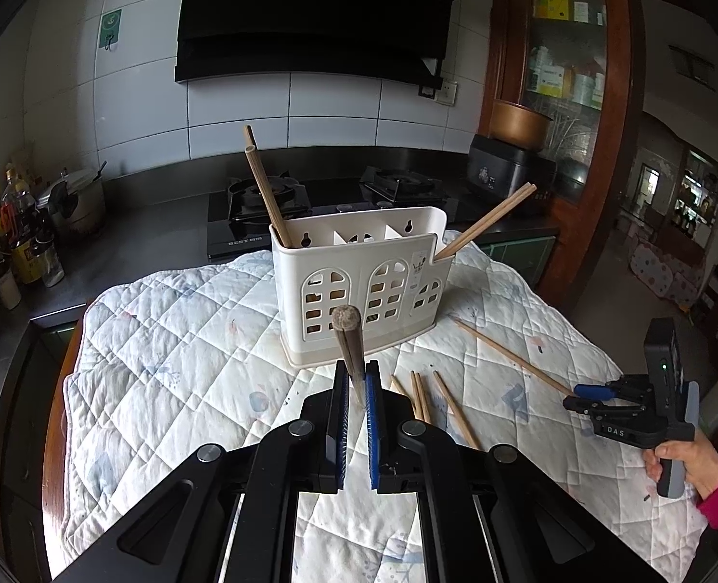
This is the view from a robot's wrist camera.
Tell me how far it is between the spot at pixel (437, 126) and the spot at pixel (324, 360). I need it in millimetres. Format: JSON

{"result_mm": 1136}

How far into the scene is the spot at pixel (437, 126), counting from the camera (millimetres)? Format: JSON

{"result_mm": 1073}

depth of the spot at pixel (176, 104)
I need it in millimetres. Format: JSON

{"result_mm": 645}

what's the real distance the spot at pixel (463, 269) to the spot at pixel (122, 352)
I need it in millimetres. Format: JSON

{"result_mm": 551}

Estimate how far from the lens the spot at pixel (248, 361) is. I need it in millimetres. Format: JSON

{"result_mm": 309}

